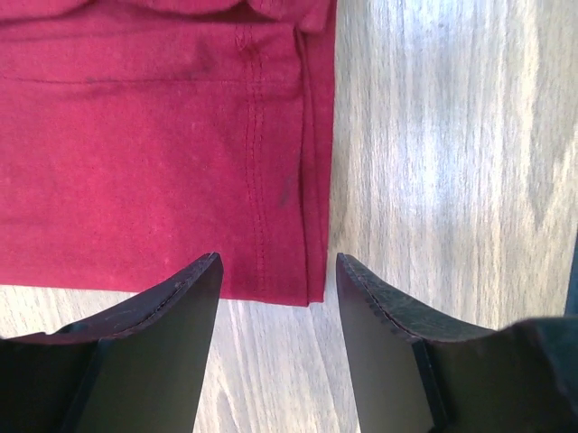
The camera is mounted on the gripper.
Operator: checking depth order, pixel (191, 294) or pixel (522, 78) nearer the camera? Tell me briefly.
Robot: Pixel (191, 294) is closer.
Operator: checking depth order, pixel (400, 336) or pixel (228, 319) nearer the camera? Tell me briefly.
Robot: Pixel (400, 336) is closer.
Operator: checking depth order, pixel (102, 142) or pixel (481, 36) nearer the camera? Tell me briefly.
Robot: Pixel (481, 36) is closer.
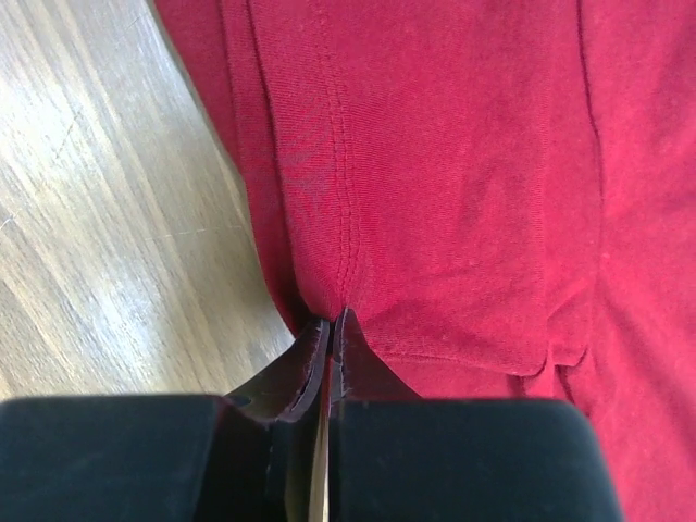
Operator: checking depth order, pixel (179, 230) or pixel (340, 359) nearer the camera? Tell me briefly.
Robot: Pixel (340, 359) is closer.
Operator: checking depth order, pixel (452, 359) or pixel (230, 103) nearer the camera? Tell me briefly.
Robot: Pixel (230, 103) is closer.
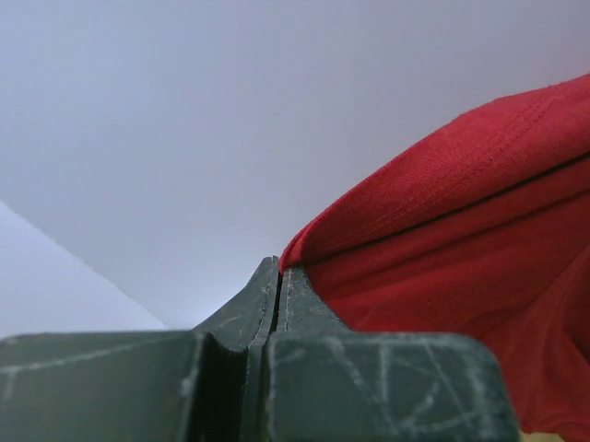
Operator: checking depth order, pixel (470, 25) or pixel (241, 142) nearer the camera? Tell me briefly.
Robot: Pixel (470, 25) is closer.
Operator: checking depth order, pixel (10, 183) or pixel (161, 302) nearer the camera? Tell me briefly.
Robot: Pixel (10, 183) is closer.
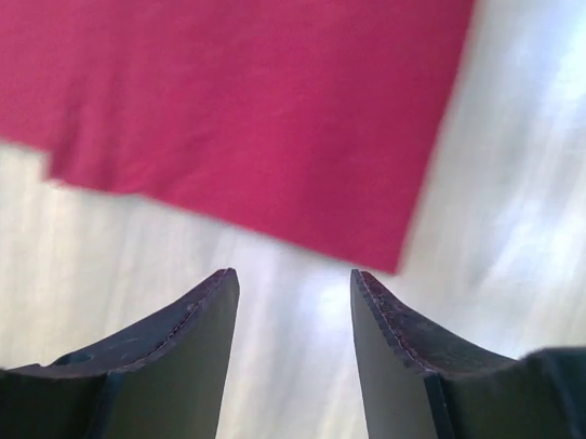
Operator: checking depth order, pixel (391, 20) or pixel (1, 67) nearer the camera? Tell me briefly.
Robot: Pixel (391, 20) is closer.
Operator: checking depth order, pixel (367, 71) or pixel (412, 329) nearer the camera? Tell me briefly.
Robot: Pixel (412, 329) is closer.
